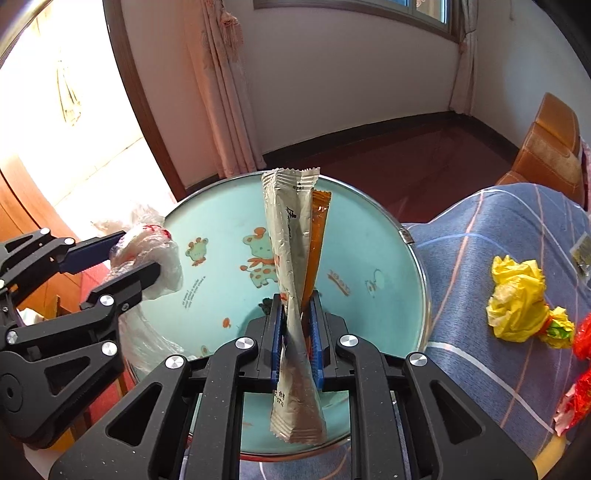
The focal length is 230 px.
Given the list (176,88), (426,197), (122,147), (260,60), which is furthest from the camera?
(122,147)

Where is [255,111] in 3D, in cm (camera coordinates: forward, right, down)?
(90.5, -16.6, -59.2)

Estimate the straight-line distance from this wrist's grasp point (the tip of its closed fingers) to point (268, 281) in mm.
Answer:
201

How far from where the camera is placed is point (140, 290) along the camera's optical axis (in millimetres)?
106

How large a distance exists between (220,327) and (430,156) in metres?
1.60

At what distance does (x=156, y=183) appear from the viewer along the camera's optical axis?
4.069ft

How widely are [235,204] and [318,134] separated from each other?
113.7cm

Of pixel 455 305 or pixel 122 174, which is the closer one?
pixel 455 305

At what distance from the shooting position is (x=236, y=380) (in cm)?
6.1

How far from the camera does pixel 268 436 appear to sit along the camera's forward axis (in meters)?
0.11

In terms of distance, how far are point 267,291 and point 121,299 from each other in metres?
0.26

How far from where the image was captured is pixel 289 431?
7.9 cm

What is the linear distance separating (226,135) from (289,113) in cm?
38.0

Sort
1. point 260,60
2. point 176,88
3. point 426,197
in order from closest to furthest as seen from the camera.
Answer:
point 176,88 < point 260,60 < point 426,197

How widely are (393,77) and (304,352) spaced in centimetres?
161.6

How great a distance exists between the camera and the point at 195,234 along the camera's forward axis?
210 mm

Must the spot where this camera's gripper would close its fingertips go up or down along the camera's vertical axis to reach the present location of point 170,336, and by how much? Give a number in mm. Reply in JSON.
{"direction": "down", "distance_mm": 52}

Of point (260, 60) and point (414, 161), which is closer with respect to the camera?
point (260, 60)

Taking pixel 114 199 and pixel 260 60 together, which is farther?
pixel 114 199

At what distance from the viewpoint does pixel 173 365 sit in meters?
0.06

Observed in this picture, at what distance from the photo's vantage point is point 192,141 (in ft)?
2.75

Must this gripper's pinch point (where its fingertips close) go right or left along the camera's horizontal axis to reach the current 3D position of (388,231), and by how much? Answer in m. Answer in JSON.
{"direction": "right", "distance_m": 0.070}

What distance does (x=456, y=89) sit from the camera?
1.33 meters

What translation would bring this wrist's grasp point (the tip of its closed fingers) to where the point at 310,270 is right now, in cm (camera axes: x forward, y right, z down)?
(-2.0, 0.8, -2.3)

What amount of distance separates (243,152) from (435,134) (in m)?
1.62

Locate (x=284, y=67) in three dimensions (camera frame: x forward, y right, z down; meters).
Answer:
(0.797, -0.033, -0.782)

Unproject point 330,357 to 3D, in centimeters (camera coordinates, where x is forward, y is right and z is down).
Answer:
(7.3, 1.3, 4.1)
